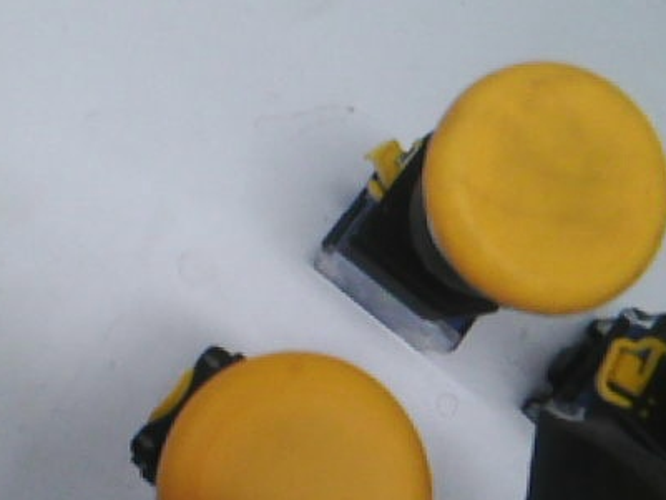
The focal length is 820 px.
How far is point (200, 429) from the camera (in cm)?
11.0
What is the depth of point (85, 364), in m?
0.183
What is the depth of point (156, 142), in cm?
19.1
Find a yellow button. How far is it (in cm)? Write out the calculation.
Pixel: (293, 485)
Endpoints: (158, 498), (430, 498)
Apparent size = 430 - 158 = 272 px
Physical size: about 3.7 cm
Depth = focal length * physical size / apparent size = 820 * 3.7 / 272 = 11.2 cm
